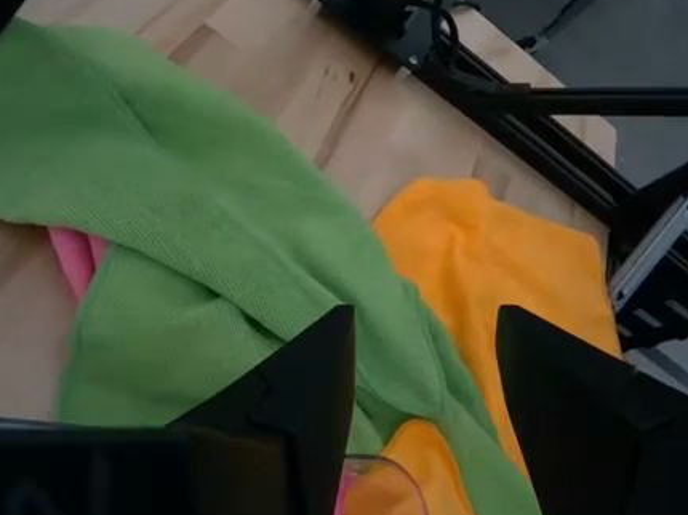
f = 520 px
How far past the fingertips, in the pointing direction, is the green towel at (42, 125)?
0.225 m
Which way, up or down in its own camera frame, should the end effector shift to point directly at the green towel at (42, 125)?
up
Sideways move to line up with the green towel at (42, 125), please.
left by 0.222 m
